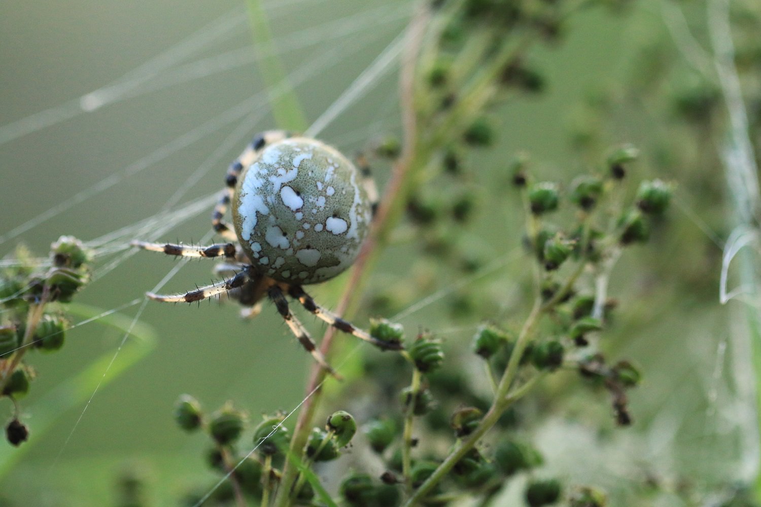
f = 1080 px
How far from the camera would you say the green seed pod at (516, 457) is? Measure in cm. 9 cm.
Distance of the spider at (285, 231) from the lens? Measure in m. 0.10 m.
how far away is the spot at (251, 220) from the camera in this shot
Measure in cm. 10 cm.
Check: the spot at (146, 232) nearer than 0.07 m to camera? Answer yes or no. No.
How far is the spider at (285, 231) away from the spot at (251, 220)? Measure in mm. 3 mm.
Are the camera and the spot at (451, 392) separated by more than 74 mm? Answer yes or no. Yes.
